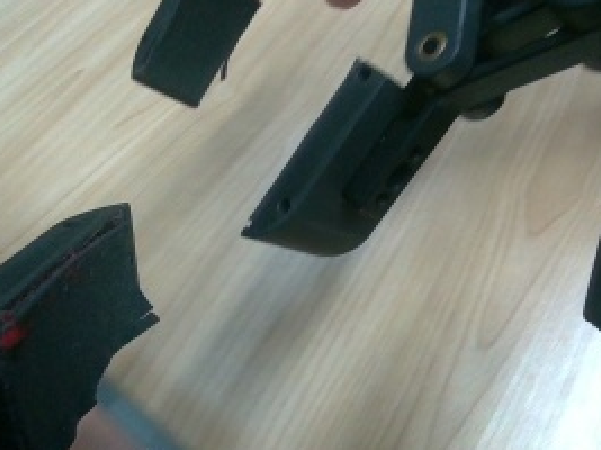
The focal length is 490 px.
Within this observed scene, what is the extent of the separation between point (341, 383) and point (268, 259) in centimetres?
6.5

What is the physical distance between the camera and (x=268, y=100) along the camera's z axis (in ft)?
0.918

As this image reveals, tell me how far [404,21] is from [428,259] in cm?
16.6

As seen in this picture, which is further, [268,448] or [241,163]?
[241,163]

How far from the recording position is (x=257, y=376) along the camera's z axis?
20.1 cm

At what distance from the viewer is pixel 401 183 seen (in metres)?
0.095

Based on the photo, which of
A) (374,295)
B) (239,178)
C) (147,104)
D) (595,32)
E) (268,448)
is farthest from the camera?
(147,104)

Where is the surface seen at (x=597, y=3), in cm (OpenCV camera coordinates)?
(4.0, -3.0, 6.3)

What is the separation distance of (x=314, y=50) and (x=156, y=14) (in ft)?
0.542

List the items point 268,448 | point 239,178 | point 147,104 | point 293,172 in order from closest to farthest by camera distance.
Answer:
point 293,172 → point 268,448 → point 239,178 → point 147,104

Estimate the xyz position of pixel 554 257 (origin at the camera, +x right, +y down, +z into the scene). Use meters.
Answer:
(0.111, 0.014, 0.209)

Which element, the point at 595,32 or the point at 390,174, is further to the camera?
the point at 390,174

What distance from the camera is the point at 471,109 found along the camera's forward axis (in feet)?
0.281

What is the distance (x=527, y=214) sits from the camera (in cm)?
22.2

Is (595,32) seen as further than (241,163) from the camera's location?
No

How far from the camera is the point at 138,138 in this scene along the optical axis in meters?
0.278

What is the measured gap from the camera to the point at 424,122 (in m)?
0.086

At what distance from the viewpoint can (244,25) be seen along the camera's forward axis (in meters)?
0.154

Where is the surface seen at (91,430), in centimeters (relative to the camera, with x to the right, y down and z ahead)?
(-8.2, 8.1, 19.6)

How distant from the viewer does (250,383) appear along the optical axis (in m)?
0.200

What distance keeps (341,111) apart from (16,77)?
31.2 cm

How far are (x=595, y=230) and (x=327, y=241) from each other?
0.172 meters

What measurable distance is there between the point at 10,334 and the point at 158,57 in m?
0.108
